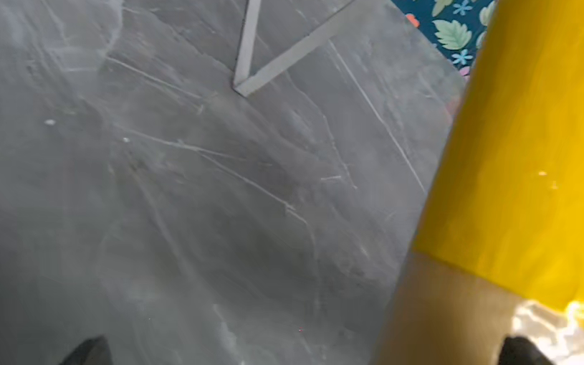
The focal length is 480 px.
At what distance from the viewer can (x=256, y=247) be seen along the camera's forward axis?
1.025ft

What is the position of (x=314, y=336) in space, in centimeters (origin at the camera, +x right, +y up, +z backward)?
(1.5, -8.8, -32.6)

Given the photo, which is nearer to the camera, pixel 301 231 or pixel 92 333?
pixel 92 333

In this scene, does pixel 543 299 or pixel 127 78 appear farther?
pixel 127 78

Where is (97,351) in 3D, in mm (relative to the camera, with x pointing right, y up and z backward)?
(-36, -28, -97)

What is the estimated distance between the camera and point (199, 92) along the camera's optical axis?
0.318 metres

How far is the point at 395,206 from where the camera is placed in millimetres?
456

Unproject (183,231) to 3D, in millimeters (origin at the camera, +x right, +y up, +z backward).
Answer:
(-59, -23, -277)

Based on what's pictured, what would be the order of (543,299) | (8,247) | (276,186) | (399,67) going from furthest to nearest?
(399,67)
(276,186)
(8,247)
(543,299)

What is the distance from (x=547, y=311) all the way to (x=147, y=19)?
27.6cm

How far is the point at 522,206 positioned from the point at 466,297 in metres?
0.024

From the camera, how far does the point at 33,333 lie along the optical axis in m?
0.210

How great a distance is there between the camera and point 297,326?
317mm

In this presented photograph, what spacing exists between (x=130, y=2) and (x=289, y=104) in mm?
143

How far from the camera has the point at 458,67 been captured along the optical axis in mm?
823

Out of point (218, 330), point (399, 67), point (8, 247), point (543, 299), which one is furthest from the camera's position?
point (399, 67)

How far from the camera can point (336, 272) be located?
362mm

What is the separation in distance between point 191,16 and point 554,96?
10.82 inches

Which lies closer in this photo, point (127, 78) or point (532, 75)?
point (532, 75)

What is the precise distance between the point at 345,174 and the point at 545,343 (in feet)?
0.992

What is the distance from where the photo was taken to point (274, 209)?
1.103ft

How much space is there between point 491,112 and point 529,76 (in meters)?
0.013

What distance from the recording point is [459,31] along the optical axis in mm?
757
